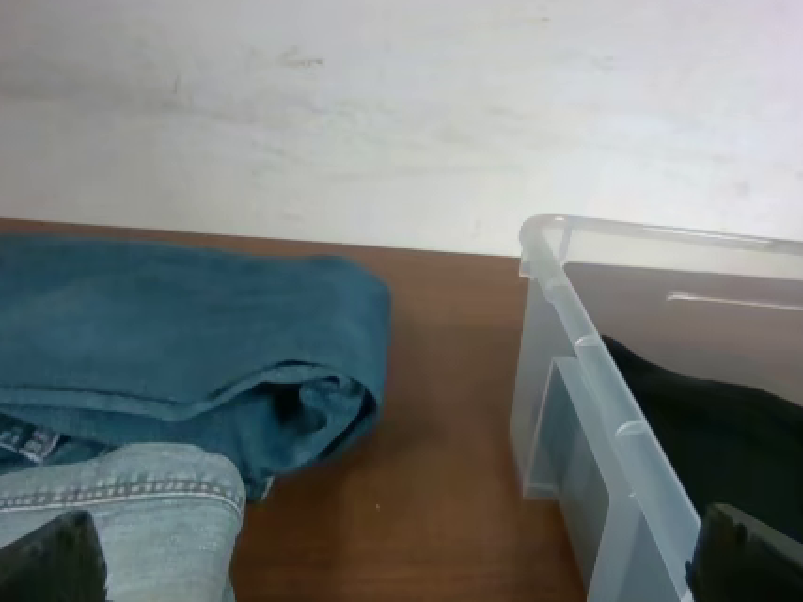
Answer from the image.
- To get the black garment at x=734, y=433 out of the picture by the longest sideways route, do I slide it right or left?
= left
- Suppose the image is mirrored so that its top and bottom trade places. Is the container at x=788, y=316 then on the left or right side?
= right
